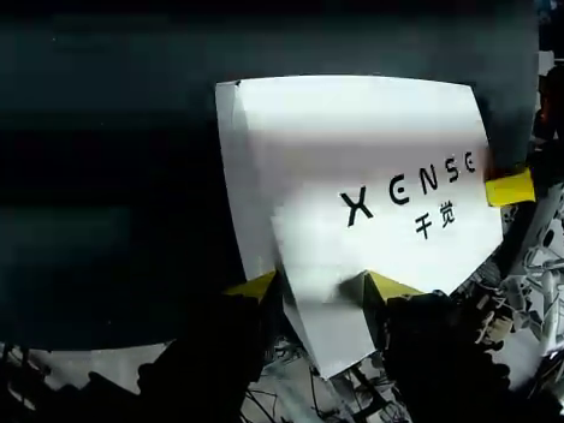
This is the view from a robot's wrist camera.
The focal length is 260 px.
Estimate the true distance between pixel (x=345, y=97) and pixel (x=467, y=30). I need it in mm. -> 228 millimeters.
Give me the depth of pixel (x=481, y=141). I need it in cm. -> 14.5 centimeters.
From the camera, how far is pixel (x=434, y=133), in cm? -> 12.6 centimeters.
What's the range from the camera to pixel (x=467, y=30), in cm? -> 16.5 centimeters.
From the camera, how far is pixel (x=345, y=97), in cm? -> 10.0 centimeters.
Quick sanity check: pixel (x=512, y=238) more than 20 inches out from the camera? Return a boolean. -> True
